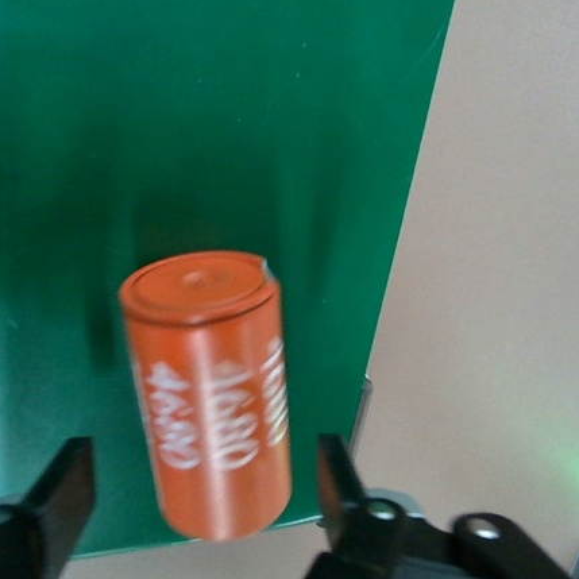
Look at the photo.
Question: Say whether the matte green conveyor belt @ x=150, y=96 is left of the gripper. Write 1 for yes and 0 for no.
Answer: 1

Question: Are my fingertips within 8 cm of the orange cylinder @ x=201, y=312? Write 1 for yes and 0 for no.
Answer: 1

